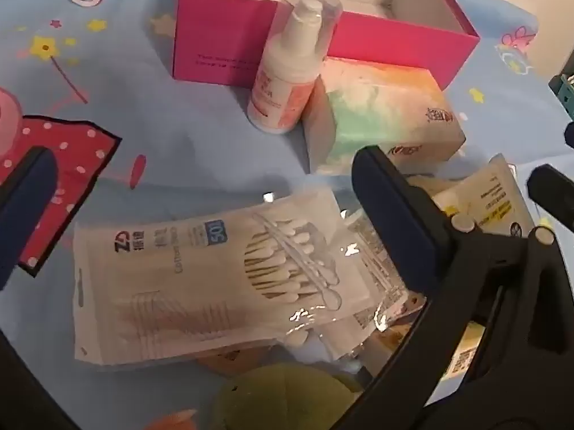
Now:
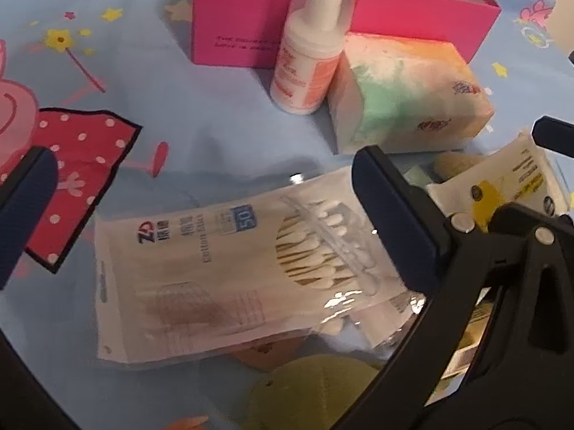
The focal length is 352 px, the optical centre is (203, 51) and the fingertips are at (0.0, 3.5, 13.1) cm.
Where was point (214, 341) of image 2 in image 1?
[184, 347]
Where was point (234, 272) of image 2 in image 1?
[204, 284]
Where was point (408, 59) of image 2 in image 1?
[383, 85]
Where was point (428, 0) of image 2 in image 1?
[407, 28]
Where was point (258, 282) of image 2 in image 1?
[226, 294]
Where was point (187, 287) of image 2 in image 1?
[160, 295]
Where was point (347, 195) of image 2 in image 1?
[315, 215]
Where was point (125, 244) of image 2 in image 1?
[102, 252]
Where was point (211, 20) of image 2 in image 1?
[193, 38]
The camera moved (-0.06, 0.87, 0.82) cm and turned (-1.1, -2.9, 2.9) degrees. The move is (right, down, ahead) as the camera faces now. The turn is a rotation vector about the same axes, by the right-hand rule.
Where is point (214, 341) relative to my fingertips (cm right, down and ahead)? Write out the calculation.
Match in image 1: (184, 347)
Lens distortion: too large to triangulate
Estimated depth ≈ 11.9 cm
Right of the camera ≈ 0.5 cm
Down from the camera ≈ 13.1 cm
Offset = (right, down, depth) − fingertips = (0.5, 13.1, 11.9) − (0.0, 3.5, 13.1) = (0.5, 9.6, -1.2) cm
Would closing now pinch that exact spot? no
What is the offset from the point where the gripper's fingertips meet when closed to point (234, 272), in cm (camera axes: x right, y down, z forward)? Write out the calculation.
Match in image 1: (204, 284)
Lens distortion: too large to triangulate
Estimated depth ≈ 14.1 cm
Right of the camera ≈ 1.4 cm
Down from the camera ≈ 10.4 cm
Offset = (right, down, depth) − fingertips = (1.4, 10.4, 14.1) − (0.0, 3.5, 13.1) = (1.4, 6.9, 1.0) cm
Would closing now pinch that exact spot? no
